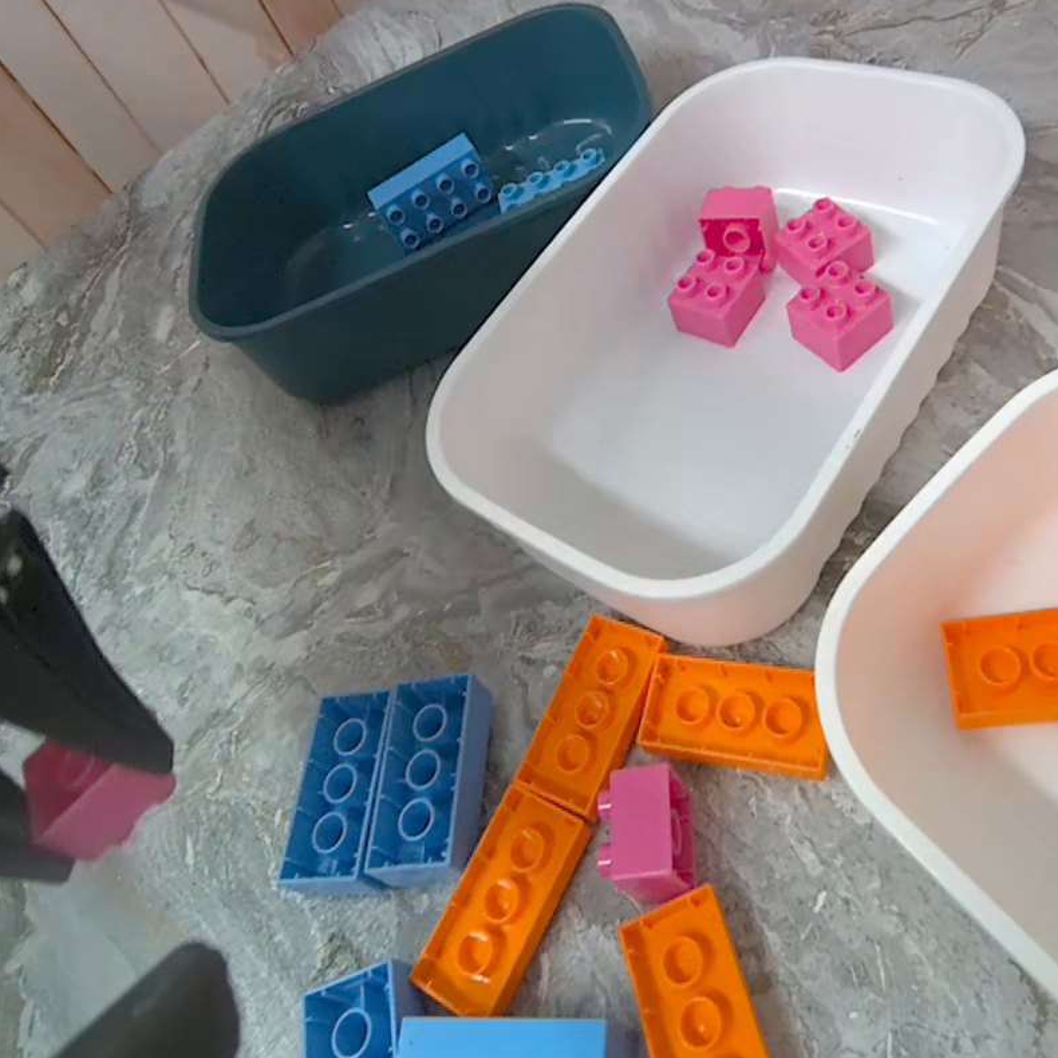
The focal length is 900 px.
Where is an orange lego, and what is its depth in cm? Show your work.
Position in the image: (702, 1031)
Edge pixels: (646, 1050), (754, 1016)
Size in pixels = √((754 − 646)² + (1050 − 1016)²) = 113 px
True size ≈ 3.2 cm
Depth = focal length × true size / size in pixels = 900 × 3.2 / 113 = 25.5 cm
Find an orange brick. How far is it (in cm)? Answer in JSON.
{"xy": [729, 713], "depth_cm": 30.9}
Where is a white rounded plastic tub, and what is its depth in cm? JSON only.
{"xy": [675, 462], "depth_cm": 38.4}
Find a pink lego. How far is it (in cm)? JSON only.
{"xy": [648, 857], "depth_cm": 26.9}
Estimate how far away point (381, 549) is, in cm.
40.5
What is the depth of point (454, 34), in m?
0.658
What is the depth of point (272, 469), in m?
0.455
